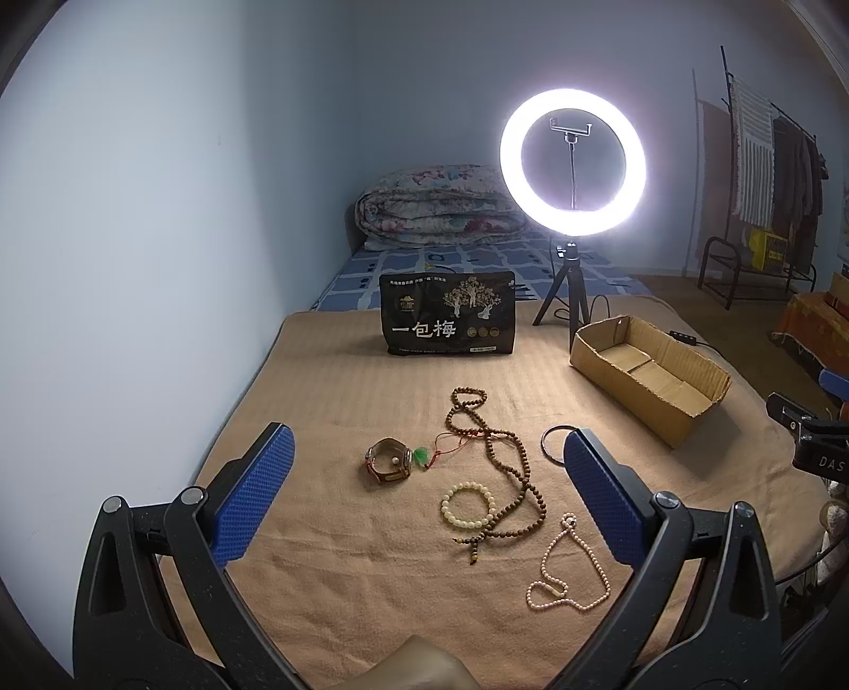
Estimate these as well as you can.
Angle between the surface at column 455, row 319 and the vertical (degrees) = 16
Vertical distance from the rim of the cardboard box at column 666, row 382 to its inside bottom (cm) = 6
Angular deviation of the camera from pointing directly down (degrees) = 59
